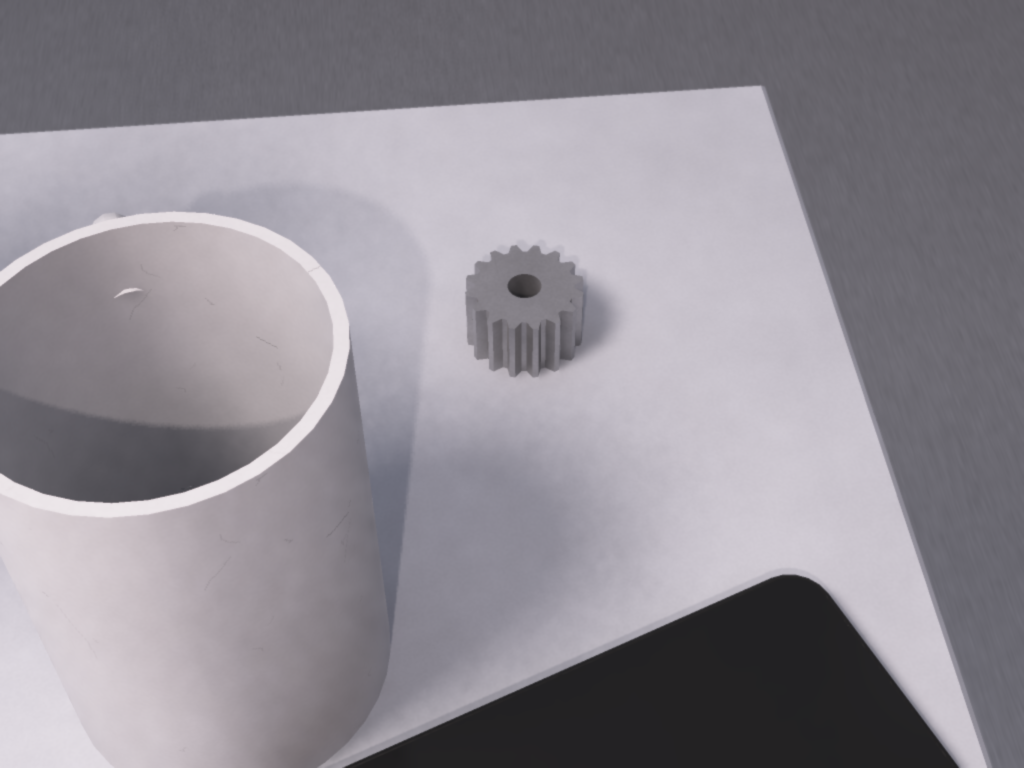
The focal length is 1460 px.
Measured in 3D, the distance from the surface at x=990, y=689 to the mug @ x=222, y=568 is 100.5 centimetres.
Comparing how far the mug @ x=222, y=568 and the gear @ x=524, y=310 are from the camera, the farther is the gear.
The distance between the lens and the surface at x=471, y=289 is 40.9 centimetres.
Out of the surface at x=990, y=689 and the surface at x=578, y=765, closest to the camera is the surface at x=578, y=765.
